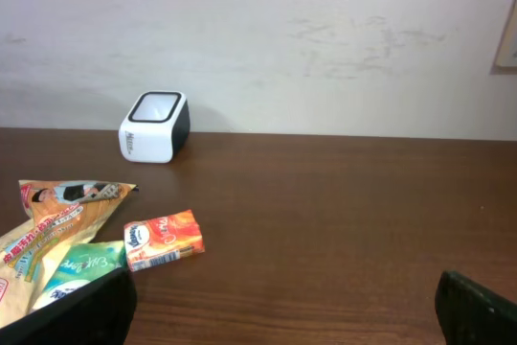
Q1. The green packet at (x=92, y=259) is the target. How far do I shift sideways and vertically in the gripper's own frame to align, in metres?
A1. Left by 0.182 metres, down by 0.125 metres.

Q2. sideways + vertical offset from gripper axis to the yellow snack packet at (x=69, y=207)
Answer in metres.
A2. Left by 0.227 metres, down by 0.097 metres.

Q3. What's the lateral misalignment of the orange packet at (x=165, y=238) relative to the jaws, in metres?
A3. Left by 0.126 metres.

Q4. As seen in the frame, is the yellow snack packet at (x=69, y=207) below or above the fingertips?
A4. Above.

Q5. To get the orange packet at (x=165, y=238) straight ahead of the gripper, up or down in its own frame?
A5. Down.

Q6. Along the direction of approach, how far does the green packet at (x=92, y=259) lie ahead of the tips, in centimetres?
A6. About 15.7 centimetres.

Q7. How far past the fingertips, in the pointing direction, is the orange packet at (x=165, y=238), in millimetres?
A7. About 192 millimetres.

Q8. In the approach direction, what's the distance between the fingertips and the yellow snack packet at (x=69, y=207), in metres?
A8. About 0.204 metres.

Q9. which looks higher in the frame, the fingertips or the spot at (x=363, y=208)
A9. The spot at (x=363, y=208).

